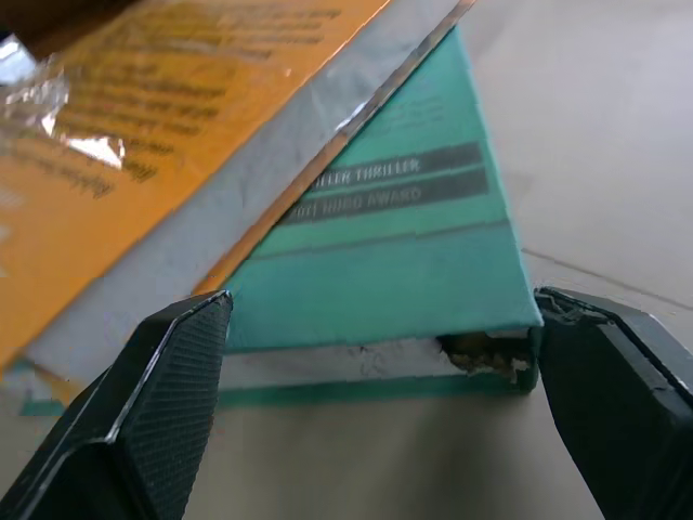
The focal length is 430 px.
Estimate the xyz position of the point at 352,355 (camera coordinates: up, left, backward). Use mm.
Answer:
(-21, -3, -95)

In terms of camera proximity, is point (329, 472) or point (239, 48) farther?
point (239, 48)

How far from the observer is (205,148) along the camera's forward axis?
0.368 ft

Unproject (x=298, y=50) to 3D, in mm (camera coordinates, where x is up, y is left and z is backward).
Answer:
(65, 13, -132)

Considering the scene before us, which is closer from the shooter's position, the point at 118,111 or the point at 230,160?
the point at 230,160

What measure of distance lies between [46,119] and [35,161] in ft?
0.091

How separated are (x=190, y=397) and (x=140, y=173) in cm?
6.5

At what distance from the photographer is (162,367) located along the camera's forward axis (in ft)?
0.216

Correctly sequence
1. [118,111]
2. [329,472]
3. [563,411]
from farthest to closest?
[118,111] → [329,472] → [563,411]

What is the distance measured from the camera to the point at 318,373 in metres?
0.105

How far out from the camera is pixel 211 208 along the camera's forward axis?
0.350 feet

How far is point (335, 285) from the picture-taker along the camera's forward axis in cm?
10.0

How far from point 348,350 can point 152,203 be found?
58 mm

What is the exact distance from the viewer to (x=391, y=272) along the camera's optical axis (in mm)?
97

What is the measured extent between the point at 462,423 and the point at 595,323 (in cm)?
4.4

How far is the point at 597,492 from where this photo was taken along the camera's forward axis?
7.0cm

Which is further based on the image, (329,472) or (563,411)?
(329,472)

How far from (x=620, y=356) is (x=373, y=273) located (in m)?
0.050

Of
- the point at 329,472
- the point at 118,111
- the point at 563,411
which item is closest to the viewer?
the point at 563,411

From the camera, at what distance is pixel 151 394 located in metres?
0.062

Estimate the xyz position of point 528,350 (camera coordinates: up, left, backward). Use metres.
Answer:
(-0.018, -0.039, -0.087)

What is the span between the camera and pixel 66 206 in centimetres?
11.3

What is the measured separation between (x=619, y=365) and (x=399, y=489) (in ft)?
0.186
